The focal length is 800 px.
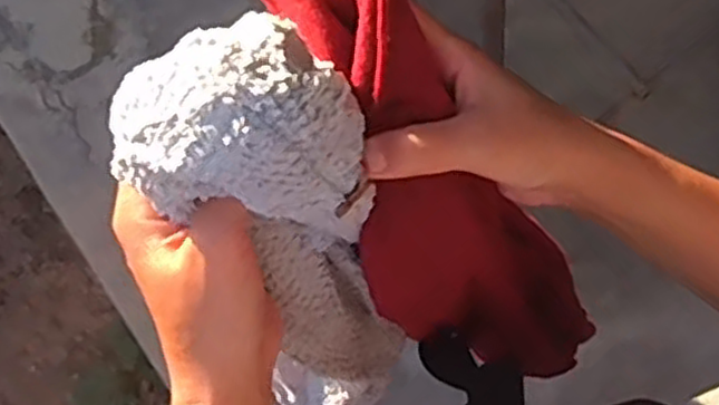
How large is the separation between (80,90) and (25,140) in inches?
6.11

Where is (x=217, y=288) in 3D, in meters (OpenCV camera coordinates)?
(-0.057, 0.034, 0.336)

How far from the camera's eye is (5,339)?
2.352 metres

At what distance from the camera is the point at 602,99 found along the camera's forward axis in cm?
155.9

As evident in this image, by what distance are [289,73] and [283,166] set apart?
0.034 m

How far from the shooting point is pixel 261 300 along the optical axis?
358mm

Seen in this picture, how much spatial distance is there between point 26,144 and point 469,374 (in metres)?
1.544

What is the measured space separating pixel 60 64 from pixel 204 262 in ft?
5.565

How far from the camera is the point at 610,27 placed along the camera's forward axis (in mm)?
1978

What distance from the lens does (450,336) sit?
1.556 ft

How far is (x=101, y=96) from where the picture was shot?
5.788 ft

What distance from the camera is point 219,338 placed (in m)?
0.344

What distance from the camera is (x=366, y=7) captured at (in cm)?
34.0

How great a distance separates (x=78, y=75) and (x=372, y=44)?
1.643 m

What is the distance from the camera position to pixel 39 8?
6.534 feet

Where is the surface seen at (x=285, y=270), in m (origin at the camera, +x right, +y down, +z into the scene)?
(-0.034, 0.032, 0.391)

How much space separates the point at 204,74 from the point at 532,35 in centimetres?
135.6

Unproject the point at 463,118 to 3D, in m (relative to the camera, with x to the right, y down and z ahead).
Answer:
(0.048, -0.039, 0.363)
